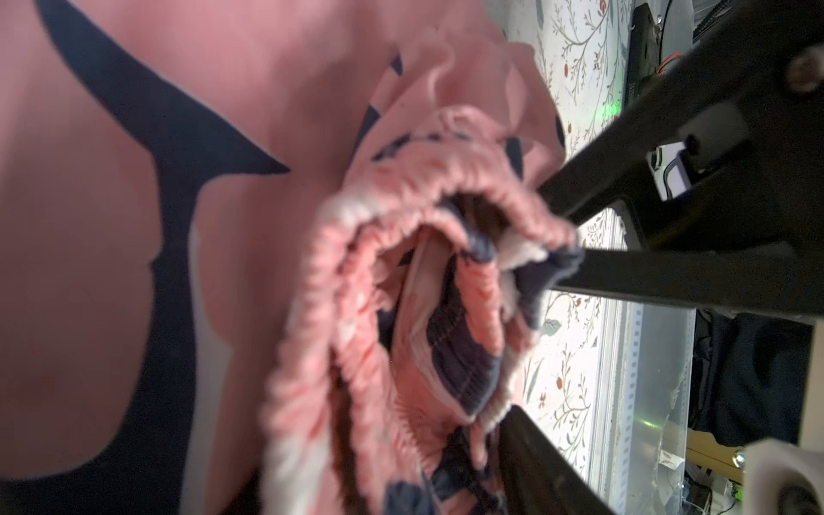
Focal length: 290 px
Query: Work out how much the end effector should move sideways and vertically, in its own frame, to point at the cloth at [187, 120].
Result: 54 millimeters to the left, then 84 millimeters up
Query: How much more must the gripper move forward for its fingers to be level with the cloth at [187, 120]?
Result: about 13 millimeters
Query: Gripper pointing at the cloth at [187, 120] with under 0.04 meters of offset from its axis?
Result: no
